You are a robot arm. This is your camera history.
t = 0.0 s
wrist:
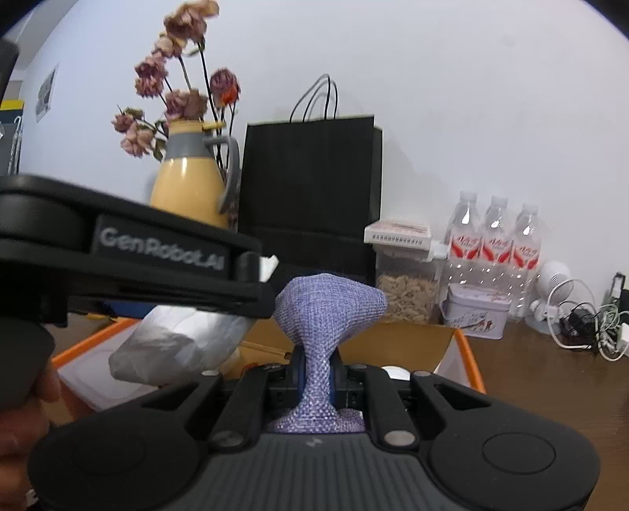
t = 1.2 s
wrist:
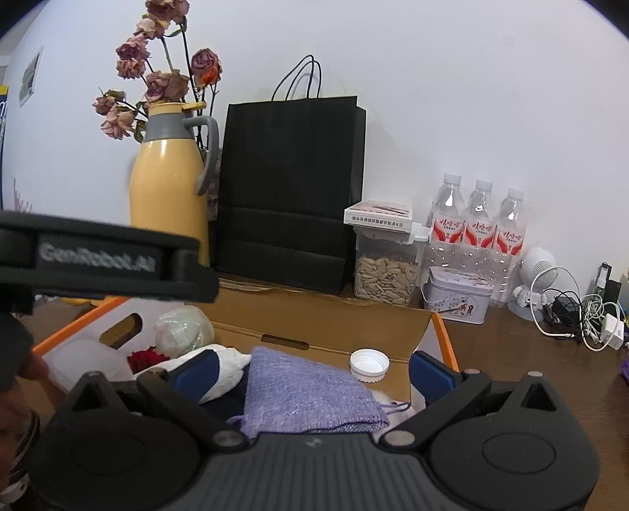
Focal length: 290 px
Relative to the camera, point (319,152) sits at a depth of 42.9cm.
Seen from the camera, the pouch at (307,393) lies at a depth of 19.8cm.
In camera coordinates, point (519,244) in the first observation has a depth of 42.5cm.
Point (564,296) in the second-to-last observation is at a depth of 39.3cm.
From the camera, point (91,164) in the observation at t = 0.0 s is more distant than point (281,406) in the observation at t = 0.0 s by 75.3cm.
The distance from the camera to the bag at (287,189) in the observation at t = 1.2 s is 46.8cm.
